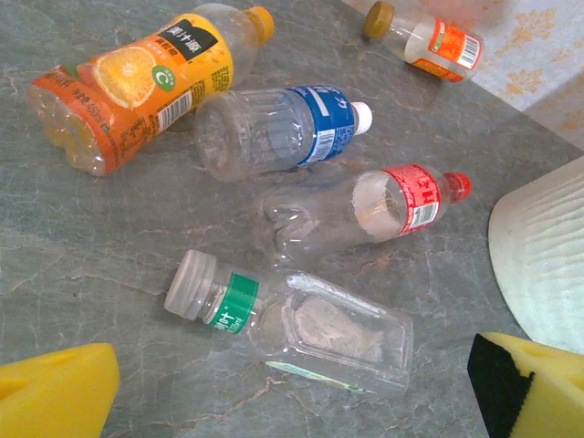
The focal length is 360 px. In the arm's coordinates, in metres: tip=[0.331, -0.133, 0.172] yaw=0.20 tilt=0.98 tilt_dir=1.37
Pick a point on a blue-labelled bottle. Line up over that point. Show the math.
Blue-labelled bottle: at (256, 131)
Where the gripper would land: (168, 369)
Gap right in the image ≈ 0.028 m
Gap up in the image ≈ 0.146 m
Image right, in the arm's axes = (cos(yaw), sin(yaw)) = (cos(0.20), sin(0.20)) = (0.980, 0.199)
Image up, in the arm's axes = (-sin(yaw), cos(yaw)) = (-0.199, 0.980)
Move = gap right · image right + gap up · image up = 0.028 · (0.980, 0.199) + 0.146 · (-0.199, 0.980) = (-0.002, 0.149) m
Goal = tip + move = (0.331, -0.133) + (-0.002, 0.149) = (0.329, 0.016) m
Distance to move = √((-0.002)² + 0.149²) = 0.149 m
Lined up before moving (within 0.02 m)? 0.149 ≥ 0.02, so no
